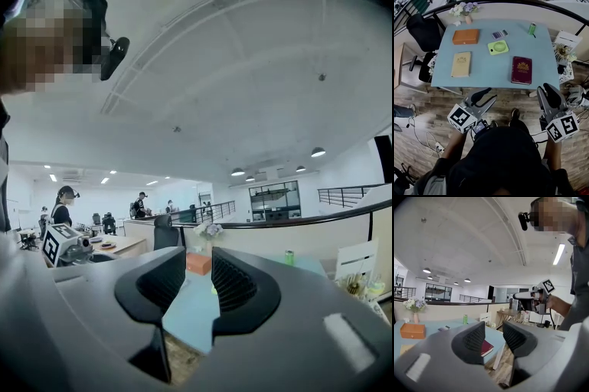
| spatial distance the spot at pixel (229, 109) to the spot at pixel (190, 139) (centimeters) | 165 |
| sensor-to-spot at pixel (102, 239) distance (centimeters) | 162 |
| the spot at pixel (190, 139) vs the spot at pixel (217, 188) nearer camera | spot at pixel (190, 139) |
| the spot at pixel (217, 188) / the spot at pixel (187, 199) distance (centimeters) | 176 |
